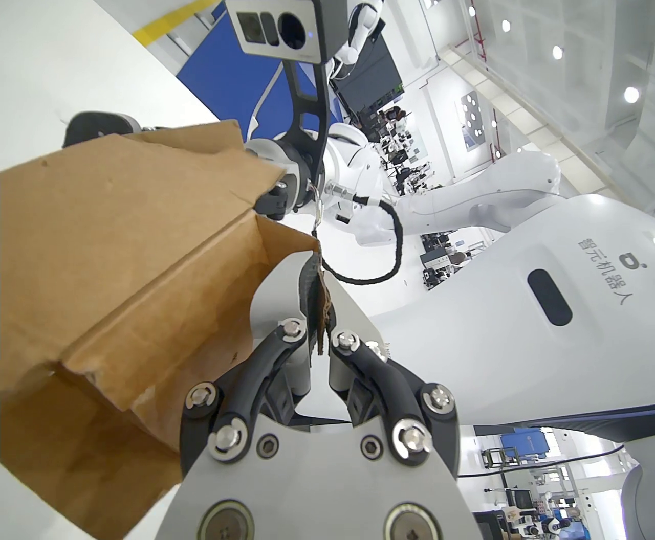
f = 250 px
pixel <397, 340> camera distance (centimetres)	39.8
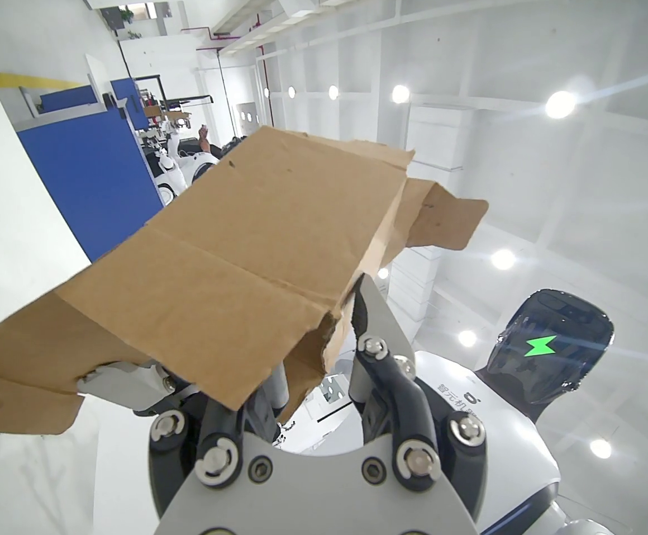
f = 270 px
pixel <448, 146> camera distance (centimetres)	467.6
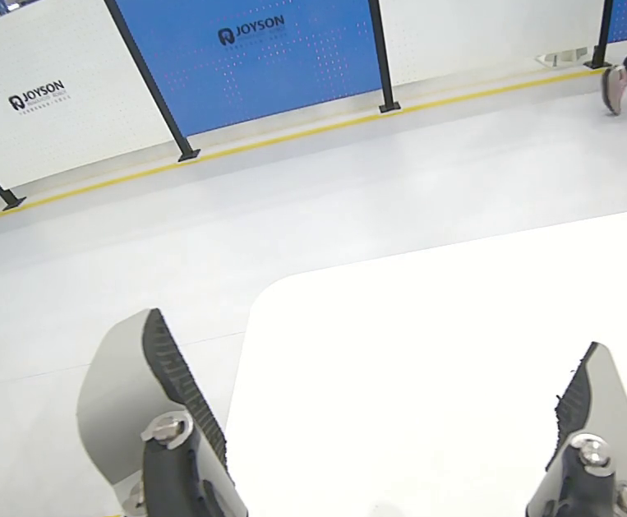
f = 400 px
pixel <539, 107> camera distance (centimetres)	225.6
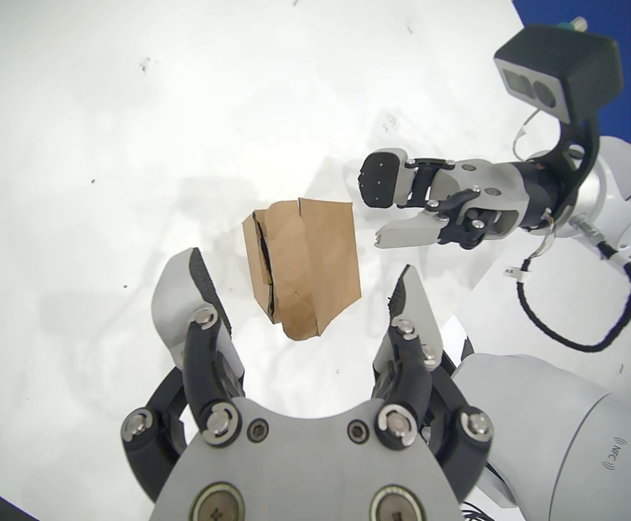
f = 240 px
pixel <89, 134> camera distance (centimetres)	18.7
